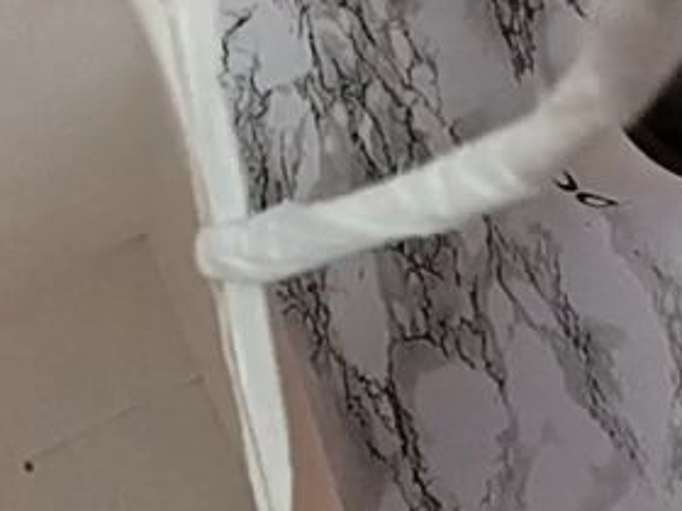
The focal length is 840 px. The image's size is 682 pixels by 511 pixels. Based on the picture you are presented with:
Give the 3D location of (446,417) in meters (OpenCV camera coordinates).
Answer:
(0.047, 0.071, 0.364)

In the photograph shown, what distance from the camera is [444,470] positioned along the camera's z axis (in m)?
0.359

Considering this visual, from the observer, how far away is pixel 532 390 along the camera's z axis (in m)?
0.373

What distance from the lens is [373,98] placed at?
386mm

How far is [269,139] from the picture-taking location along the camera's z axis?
0.373m

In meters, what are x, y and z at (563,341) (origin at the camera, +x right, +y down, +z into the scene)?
(0.104, 0.040, 0.380)

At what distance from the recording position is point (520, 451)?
0.367 metres

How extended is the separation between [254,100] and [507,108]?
0.122m

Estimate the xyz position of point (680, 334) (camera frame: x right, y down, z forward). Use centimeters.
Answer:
(16.8, 3.8, 39.2)

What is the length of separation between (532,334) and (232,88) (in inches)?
6.95

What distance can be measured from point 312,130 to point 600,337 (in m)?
0.165

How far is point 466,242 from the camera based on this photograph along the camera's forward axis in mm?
380

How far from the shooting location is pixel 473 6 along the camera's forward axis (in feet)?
1.329

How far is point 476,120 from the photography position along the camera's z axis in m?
0.393

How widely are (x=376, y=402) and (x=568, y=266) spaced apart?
11.3 centimetres

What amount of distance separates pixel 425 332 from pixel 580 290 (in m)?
0.080

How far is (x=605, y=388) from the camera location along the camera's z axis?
38.0 centimetres

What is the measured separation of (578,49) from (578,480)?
0.697 feet
